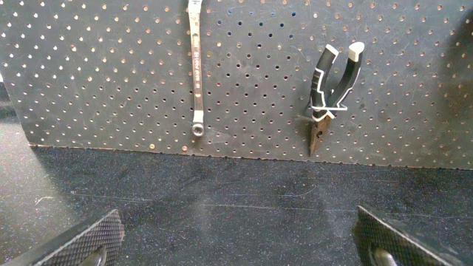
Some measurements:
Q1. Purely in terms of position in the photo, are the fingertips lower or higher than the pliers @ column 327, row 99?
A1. Lower

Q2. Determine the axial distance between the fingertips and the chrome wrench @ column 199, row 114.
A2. ~24.0 cm

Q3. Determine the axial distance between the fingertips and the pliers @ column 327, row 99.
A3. ~24.2 cm

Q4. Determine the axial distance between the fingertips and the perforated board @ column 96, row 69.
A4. ~25.1 cm

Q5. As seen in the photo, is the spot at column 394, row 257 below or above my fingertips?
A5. Below

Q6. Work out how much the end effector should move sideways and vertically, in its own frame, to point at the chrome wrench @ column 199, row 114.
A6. 6.0 cm left, 5.2 cm down

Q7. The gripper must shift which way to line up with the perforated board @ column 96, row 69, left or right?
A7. Left

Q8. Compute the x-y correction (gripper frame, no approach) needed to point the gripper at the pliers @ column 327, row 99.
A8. 11.2 cm right, 2.7 cm down

